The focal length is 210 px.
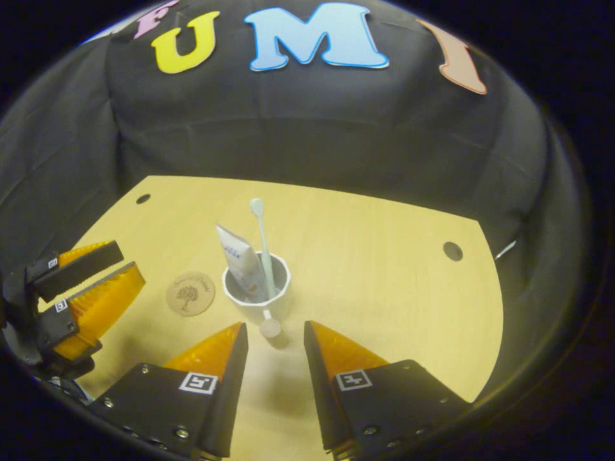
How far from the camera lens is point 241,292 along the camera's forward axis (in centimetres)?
25.2

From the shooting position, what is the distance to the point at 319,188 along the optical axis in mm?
593

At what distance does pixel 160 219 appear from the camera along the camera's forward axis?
434mm

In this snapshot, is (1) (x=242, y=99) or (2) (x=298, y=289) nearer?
(2) (x=298, y=289)

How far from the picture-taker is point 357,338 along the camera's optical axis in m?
0.258

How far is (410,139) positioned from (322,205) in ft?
0.991

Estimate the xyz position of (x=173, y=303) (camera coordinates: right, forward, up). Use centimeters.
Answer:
(-22.3, 27.6, -14.3)

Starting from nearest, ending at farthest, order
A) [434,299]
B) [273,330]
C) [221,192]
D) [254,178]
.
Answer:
[273,330], [434,299], [221,192], [254,178]

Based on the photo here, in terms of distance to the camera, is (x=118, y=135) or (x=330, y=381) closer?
(x=330, y=381)

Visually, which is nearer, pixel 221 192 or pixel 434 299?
pixel 434 299

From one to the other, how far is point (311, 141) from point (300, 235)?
0.285 m

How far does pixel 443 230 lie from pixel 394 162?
22.7cm

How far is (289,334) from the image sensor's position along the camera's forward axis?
0.264 m

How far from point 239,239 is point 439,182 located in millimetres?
552

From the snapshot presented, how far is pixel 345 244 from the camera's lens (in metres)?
0.399

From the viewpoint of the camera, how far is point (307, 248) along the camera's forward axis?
392mm

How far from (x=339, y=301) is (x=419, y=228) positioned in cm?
27.5

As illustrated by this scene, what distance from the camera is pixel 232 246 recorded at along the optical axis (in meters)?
0.177

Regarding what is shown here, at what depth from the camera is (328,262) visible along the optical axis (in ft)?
1.203

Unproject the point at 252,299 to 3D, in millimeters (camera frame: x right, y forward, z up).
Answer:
(-69, 249, -103)

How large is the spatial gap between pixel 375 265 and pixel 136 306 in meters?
0.456

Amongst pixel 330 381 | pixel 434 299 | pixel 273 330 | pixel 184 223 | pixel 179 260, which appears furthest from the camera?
pixel 184 223

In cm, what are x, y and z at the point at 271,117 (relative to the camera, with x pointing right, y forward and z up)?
(-8.2, 46.5, 33.9)
